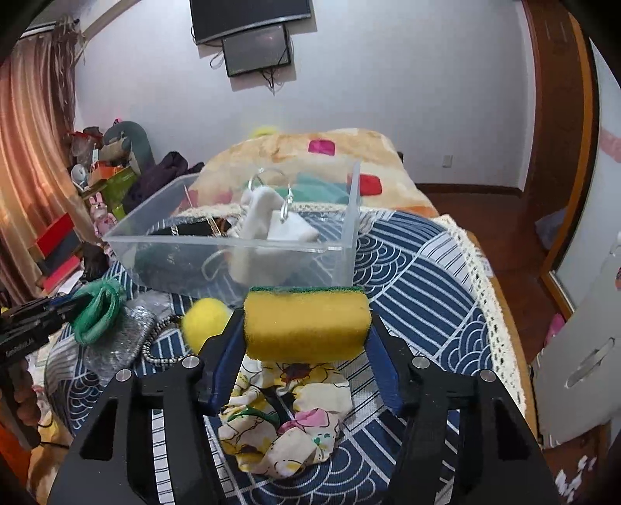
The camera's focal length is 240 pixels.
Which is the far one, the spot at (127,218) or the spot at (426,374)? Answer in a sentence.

It would be the spot at (127,218).

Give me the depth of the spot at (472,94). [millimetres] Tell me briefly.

1060 mm, roughly.

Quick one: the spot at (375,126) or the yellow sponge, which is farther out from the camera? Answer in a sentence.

It's the spot at (375,126).

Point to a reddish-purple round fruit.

I'd need a view that shows the reddish-purple round fruit, and this one doesn't.

